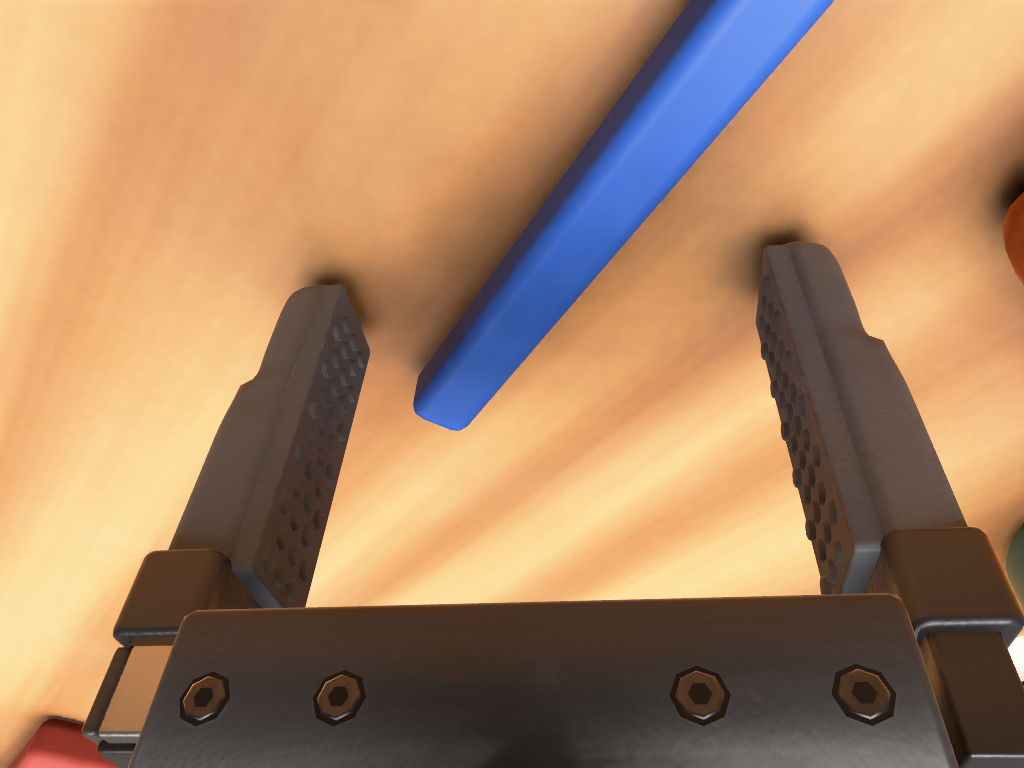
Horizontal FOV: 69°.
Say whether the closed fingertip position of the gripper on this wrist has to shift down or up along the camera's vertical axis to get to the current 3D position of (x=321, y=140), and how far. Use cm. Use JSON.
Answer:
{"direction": "up", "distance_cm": 2.3}

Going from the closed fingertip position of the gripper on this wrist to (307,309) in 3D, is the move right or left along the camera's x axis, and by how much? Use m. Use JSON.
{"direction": "left", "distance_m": 0.040}

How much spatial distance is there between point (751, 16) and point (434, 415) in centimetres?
8.5

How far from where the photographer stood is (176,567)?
0.290 ft

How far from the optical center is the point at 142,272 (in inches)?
5.32

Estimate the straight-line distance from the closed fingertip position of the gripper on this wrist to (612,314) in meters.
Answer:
0.014

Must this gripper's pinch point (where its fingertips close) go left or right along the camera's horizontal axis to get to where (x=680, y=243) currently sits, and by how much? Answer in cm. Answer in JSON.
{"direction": "right", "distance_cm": 2.1}

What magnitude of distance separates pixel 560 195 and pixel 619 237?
11mm

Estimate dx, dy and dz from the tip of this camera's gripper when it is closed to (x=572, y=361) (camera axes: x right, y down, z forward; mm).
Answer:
(5, 10, 17)

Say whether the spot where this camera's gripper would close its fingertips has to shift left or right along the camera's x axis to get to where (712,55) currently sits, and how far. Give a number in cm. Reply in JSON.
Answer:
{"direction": "right", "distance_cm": 1.7}

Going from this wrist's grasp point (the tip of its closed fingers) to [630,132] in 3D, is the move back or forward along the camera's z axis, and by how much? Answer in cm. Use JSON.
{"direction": "back", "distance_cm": 3.1}

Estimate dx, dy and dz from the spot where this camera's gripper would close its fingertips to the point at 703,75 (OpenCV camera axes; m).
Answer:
(0.017, -0.024, -0.037)

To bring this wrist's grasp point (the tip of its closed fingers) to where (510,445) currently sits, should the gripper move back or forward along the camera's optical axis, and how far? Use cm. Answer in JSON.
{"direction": "forward", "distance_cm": 3.7}

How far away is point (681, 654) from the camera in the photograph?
0.065 metres

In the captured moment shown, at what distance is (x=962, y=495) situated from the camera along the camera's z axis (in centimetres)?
17.2

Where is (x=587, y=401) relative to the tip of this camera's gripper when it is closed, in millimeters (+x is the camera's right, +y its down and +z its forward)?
(9, 18, 25)

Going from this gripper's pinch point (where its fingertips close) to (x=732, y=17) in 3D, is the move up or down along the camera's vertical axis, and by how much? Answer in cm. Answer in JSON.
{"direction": "up", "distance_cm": 2.9}

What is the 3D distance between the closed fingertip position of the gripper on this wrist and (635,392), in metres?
0.033

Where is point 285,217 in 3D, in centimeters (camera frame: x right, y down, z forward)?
(-3.8, -2.8, 12.5)
